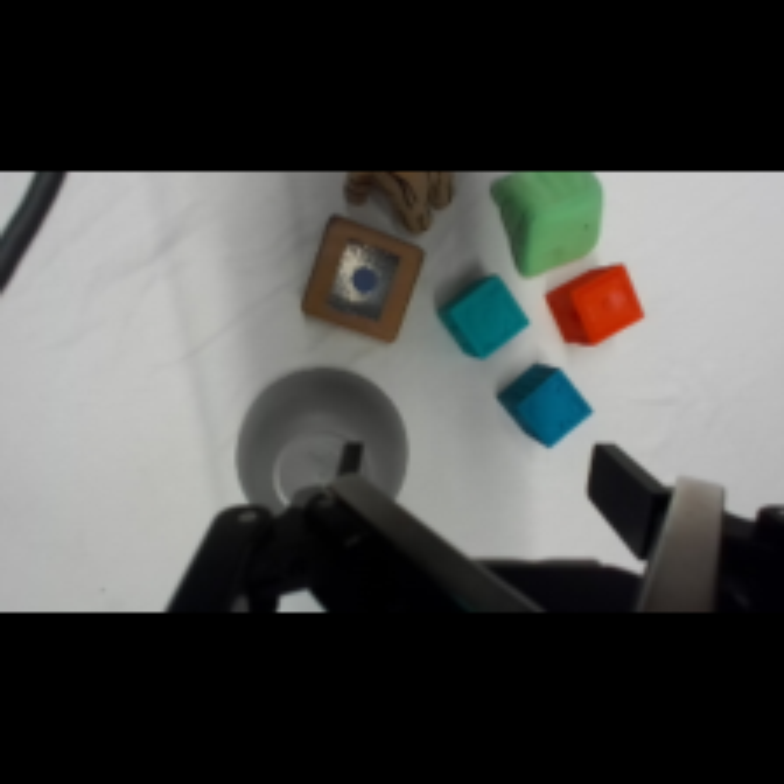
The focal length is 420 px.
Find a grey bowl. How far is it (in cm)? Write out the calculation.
Pixel: (323, 435)
Edge pixels: (241, 445), (404, 425)
Apparent span = √((404 - 241)² + (445 - 425)²) = 164 px
Physical span ≈ 15.9 cm
Depth = focal length · physical span / apparent span = 420 · 15.9 / 164 = 40.7 cm
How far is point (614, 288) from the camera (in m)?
0.395
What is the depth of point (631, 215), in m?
0.443
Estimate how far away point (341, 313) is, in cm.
38.4
